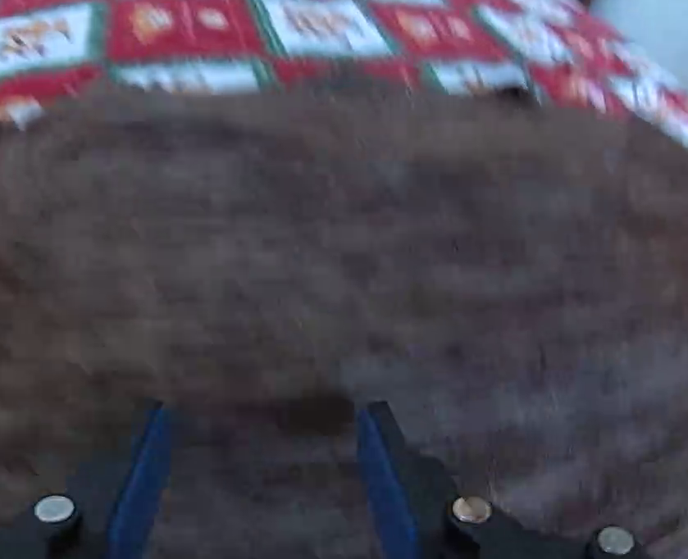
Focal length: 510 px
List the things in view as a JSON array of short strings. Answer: ["dark brown surface", "red, white and green patterned cloth", "two black gripper fingers with blue pads", "round metal fasteners"]
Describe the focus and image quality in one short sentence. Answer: The image is blurry and rather dim, with little fine detail.
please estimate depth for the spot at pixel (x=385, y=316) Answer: The spot at pixel (x=385, y=316) sits about 16.1 cm away.
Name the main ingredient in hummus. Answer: Chickpeas
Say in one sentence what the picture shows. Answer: A gripper with blue-padded fingers is over a dark brown surface, with a red, white and green patterned cloth behind it.
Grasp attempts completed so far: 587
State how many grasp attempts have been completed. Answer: 587 grasp attempts
